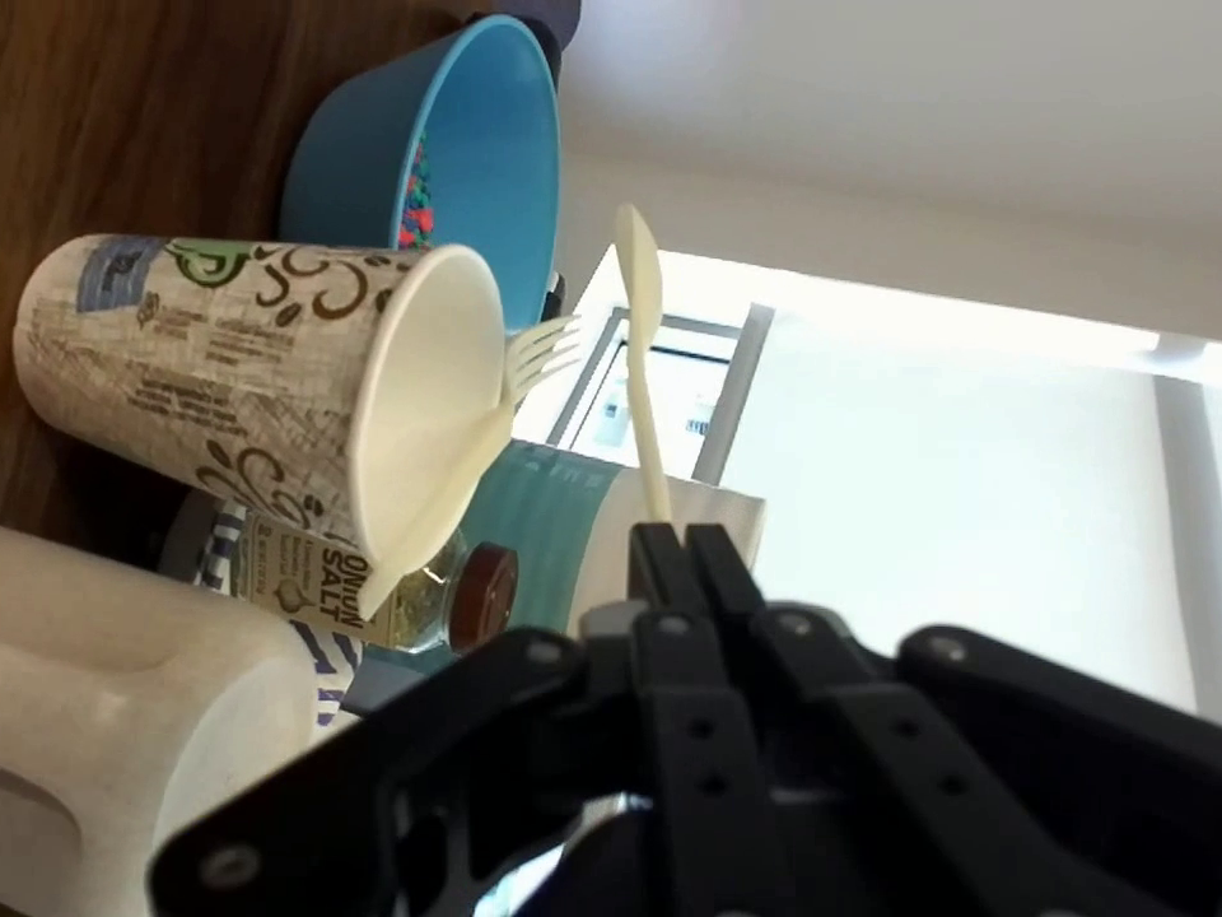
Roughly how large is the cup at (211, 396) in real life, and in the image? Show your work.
True span ≈ 13.4 cm
Opposite edges: (23, 390), (493, 405)
Span in the image = √((493 − 23)² + (405 − 390)²) = 470 px
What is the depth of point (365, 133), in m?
0.329
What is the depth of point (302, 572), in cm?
36.7
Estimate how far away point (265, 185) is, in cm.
35.0
